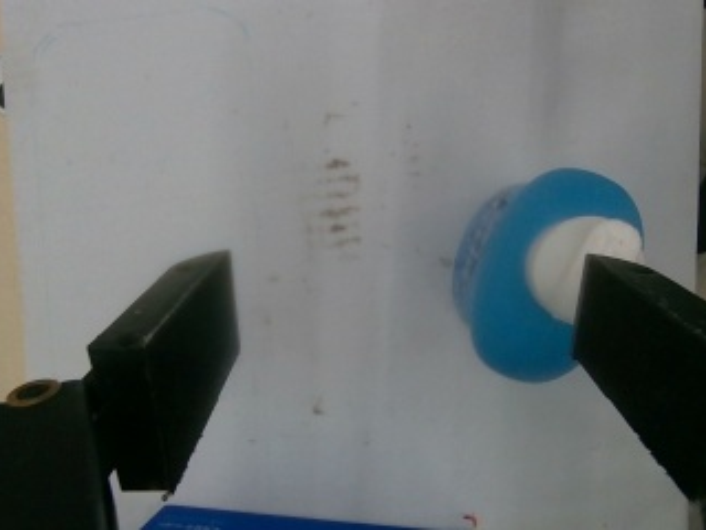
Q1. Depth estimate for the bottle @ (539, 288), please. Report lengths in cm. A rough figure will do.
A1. I'd estimate 15 cm.

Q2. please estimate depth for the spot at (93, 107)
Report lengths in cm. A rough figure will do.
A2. Estimated at 37 cm.

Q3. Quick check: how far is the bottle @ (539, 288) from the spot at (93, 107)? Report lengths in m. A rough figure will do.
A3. roughly 0.36 m

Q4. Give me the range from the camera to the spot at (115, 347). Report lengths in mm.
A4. It's about 70 mm away.

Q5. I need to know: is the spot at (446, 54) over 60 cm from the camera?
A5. Nope

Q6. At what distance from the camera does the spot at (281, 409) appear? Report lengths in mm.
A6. The depth is 362 mm.

